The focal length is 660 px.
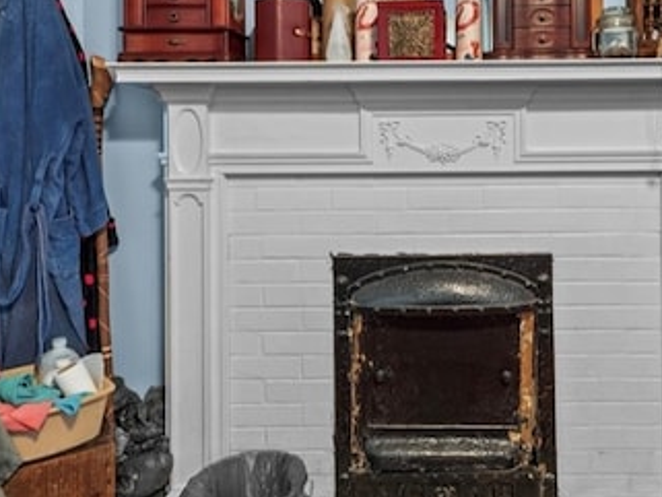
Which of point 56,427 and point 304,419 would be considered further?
point 304,419

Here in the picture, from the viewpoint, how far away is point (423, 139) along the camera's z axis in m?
1.93

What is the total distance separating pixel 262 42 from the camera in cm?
194

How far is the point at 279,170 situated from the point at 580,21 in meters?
0.99

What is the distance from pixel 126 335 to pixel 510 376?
1.25 metres

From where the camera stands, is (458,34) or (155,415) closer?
(458,34)

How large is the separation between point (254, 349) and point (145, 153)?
735 mm

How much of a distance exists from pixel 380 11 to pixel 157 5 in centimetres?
64

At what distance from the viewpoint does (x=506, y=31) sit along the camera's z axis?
182 centimetres

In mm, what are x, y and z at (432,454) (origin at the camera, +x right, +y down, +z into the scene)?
(302, 595, 1963)

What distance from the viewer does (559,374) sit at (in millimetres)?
1943

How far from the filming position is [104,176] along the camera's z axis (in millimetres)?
2283

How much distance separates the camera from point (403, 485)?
1.98 metres

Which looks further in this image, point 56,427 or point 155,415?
point 155,415

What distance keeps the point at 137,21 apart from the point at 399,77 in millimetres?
771

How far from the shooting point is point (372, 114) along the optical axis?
195 cm

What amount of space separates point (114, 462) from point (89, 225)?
666 mm

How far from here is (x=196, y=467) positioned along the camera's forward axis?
2108 millimetres

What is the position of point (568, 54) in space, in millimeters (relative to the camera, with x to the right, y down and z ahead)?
(677, -555, 1778)

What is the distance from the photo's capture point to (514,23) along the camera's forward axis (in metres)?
1.81

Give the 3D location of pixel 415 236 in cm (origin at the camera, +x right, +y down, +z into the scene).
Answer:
(26, -4, 198)
